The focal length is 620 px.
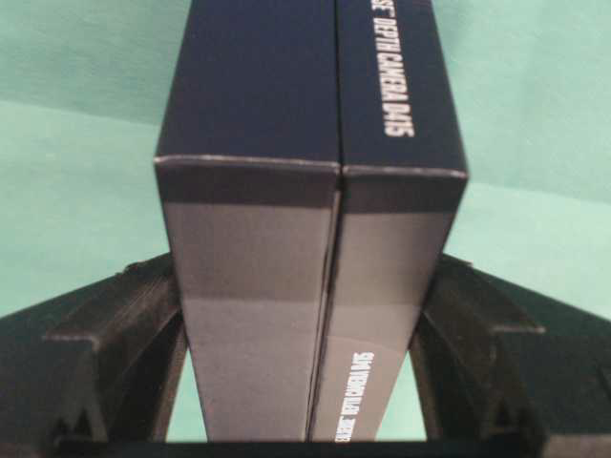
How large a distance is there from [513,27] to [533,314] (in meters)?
0.153

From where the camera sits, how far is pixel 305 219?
0.103m

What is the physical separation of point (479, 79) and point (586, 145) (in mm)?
51

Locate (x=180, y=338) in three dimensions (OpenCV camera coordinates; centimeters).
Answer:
(-2.7, 2.2, 13.7)

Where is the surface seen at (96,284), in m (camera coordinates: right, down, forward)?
(-0.039, 0.009, 0.118)

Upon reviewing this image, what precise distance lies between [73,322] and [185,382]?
0.732 feet

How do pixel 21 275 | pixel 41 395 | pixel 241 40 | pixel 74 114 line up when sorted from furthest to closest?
pixel 21 275
pixel 74 114
pixel 241 40
pixel 41 395

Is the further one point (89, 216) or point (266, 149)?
point (89, 216)

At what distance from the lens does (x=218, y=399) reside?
0.147 meters

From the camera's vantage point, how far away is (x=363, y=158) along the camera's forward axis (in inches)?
3.76

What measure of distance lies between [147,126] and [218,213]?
5.43 inches

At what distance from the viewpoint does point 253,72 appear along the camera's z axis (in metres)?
0.106

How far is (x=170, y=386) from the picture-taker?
132 mm

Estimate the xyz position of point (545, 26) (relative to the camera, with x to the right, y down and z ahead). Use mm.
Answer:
(86, -75, 218)

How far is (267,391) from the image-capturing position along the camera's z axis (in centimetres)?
14.5

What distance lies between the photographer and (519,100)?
0.763 feet

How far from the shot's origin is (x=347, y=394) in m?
0.146

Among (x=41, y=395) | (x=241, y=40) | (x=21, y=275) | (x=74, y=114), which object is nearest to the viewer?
(x=41, y=395)

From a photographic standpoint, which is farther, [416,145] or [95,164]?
[95,164]

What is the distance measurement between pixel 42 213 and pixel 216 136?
18.7cm

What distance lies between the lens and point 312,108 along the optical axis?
0.101 m

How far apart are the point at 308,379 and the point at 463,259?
0.145 m

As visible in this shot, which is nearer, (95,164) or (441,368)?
(441,368)
